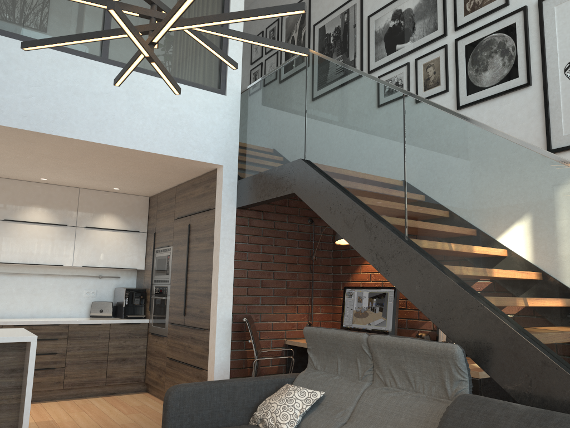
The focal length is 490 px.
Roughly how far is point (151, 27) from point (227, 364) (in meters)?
3.47

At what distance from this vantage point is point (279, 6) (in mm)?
1562

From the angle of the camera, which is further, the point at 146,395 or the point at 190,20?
the point at 146,395

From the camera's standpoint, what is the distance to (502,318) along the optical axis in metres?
2.40

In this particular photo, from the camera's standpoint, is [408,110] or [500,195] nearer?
[500,195]

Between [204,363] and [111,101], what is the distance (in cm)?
250

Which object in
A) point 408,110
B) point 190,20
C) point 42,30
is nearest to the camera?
point 190,20

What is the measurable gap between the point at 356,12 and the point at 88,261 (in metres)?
4.23

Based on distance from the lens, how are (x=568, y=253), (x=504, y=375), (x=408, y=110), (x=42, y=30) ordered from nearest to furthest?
(x=568, y=253) → (x=504, y=375) → (x=408, y=110) → (x=42, y=30)

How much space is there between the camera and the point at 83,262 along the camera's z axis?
5881 mm

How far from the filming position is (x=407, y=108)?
3.10m

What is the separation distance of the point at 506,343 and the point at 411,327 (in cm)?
205

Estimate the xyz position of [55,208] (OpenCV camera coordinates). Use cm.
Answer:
(-269, -6, 578)

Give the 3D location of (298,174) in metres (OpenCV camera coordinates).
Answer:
(0.11, -0.32, 3.94)

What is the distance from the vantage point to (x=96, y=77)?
4144 millimetres

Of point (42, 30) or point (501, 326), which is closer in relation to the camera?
point (501, 326)

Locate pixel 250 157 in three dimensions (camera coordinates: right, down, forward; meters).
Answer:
(-0.33, -0.54, 4.73)

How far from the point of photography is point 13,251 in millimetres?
5485

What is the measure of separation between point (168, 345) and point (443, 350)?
12.0ft

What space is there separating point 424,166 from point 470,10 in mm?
2037

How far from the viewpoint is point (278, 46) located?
1881 millimetres

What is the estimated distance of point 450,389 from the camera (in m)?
2.45

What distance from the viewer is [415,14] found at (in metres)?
4.70
